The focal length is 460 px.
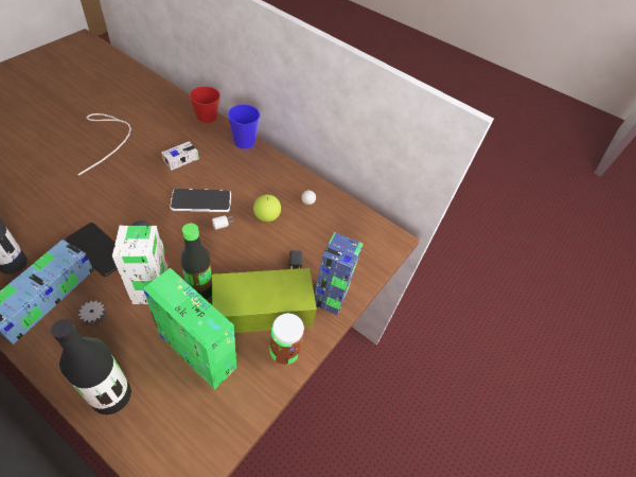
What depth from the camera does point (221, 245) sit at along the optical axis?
45.80 inches

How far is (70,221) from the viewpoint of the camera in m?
1.156

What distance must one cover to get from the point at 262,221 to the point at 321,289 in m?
0.289

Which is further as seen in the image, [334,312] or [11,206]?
[11,206]

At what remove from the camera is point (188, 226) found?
2.960 ft

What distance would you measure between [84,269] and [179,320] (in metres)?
0.381

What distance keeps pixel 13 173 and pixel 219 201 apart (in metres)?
0.558

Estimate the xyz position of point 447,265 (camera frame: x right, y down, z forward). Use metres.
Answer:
(0.635, 0.132, 2.252)

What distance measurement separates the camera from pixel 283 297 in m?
0.999

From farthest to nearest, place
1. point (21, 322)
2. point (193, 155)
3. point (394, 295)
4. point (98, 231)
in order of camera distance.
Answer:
1. point (394, 295)
2. point (193, 155)
3. point (98, 231)
4. point (21, 322)

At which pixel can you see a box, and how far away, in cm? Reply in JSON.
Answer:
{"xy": [35, 292], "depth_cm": 95.5}

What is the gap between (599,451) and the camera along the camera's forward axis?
179.6 cm

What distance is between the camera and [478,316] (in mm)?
2098

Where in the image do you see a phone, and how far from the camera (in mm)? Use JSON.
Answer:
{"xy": [200, 200], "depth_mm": 1232}

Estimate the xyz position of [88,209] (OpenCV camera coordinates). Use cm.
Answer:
(-59.2, -7.5, 118.4)

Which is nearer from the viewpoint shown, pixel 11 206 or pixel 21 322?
pixel 21 322

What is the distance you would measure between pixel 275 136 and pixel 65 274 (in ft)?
2.566

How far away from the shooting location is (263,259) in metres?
1.153

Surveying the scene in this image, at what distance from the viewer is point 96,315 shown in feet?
3.260

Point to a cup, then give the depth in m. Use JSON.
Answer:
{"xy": [206, 96], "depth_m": 1.437}
